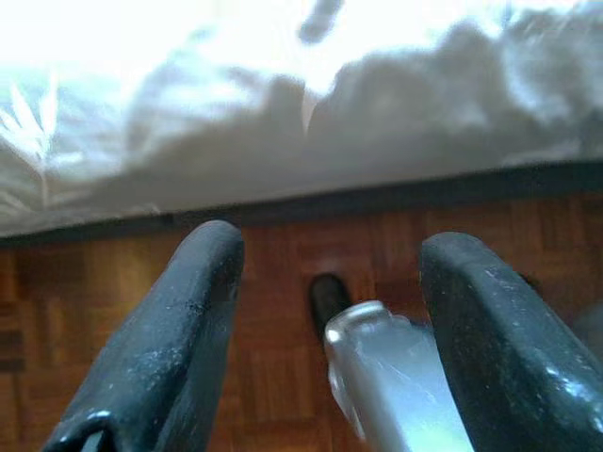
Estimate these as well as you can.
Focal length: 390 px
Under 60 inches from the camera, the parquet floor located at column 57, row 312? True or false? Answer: True
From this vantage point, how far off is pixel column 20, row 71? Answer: 8.0 inches
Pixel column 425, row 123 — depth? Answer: 9.7 inches
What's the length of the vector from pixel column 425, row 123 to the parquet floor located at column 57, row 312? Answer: 28.3 inches
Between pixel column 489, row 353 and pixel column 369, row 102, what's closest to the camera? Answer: Pixel column 489, row 353
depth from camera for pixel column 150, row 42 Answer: 7.8 inches
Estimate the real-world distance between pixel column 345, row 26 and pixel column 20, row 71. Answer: 7.0 inches
